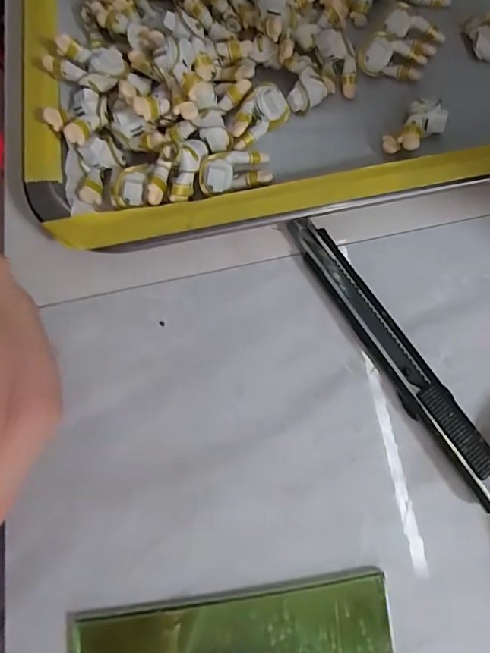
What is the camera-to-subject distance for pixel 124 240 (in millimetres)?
192

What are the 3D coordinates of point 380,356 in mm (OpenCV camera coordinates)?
(55, 11, 184)

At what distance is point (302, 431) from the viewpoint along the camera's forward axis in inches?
7.52

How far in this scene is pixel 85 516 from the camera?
0.20 meters

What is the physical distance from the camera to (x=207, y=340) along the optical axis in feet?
0.67

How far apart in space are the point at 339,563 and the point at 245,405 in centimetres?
6.5

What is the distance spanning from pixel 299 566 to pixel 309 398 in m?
0.06

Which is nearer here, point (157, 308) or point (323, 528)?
point (323, 528)

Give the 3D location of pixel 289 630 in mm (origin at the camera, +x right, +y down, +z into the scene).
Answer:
(17, 99, 176)

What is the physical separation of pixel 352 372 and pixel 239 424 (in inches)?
1.93

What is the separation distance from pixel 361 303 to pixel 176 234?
8.0 centimetres

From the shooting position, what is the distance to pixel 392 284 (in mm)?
192

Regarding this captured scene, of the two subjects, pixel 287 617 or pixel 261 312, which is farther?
pixel 261 312

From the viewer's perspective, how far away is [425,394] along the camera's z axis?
0.572ft

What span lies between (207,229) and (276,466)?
0.10m

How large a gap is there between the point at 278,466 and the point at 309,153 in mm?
134

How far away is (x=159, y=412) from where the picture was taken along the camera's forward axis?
19.9cm

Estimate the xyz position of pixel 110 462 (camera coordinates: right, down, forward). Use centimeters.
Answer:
(-4.8, 4.8, 19.8)

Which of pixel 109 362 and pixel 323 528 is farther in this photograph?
pixel 109 362

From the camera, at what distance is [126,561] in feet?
0.63

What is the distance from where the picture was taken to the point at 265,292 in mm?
203
